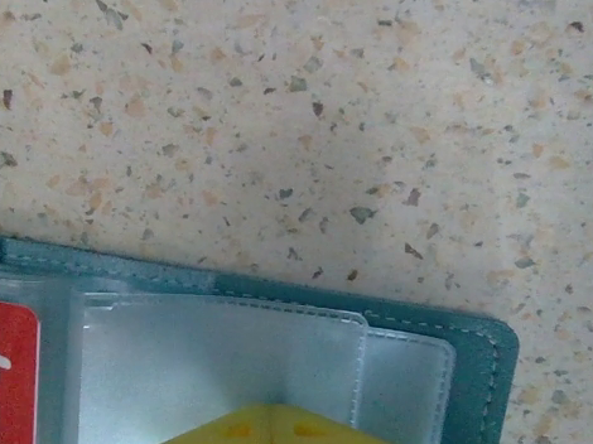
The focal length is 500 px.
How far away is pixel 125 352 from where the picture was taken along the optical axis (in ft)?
0.303

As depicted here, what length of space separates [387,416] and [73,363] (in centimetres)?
6.1

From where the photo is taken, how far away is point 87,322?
0.301 feet

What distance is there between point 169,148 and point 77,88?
0.069 ft

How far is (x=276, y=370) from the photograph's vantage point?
93mm

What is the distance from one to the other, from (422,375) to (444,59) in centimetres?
5.8

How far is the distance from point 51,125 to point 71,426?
59 millimetres

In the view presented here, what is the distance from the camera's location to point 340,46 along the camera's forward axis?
0.300 ft

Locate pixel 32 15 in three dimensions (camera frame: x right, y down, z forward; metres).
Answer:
(-0.050, -0.039, 0.091)

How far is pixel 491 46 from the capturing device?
0.091 m

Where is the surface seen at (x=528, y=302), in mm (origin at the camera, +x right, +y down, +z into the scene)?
(44, 15, 95)

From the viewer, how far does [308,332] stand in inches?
3.66

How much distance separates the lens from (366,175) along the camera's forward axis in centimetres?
9.4

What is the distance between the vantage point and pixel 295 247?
0.095m

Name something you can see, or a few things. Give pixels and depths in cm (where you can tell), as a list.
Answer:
- clear sleeve (213, 356)
- speckled table (240, 91): 9.2 cm
- sleeved flat red card (14, 419): 8.2 cm
